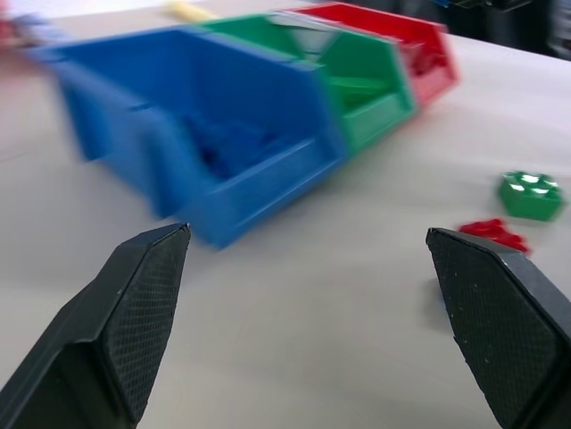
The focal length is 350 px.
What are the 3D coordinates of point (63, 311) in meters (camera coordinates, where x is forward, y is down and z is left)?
(0.060, 0.016, 0.038)

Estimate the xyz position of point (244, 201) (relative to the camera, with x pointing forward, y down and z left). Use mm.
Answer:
(193, -8, 21)

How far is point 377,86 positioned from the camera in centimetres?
31.5

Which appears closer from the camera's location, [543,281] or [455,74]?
[543,281]

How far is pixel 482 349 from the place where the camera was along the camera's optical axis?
7.4cm

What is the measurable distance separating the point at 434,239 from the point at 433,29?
385mm

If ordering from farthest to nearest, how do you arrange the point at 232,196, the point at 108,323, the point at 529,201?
1. the point at 529,201
2. the point at 232,196
3. the point at 108,323

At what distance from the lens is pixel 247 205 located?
194 millimetres

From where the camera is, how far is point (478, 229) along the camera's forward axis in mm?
229

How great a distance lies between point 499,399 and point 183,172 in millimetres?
157

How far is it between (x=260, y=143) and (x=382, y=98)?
0.375ft

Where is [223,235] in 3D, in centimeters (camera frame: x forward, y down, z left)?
(18.3, 1.0, 3.1)

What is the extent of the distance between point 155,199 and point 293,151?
3.43 inches

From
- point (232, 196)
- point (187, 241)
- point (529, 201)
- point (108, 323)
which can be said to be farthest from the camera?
point (529, 201)

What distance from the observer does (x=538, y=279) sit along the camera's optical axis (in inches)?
2.62

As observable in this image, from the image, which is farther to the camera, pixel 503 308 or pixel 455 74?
pixel 455 74

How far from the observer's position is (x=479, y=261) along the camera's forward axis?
0.077m

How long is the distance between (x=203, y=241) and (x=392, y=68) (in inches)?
9.18

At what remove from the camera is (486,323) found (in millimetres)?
73

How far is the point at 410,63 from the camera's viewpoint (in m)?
0.347

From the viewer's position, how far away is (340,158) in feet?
0.798

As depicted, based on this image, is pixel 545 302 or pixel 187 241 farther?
pixel 187 241

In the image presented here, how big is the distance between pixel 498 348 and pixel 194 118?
27.8 cm
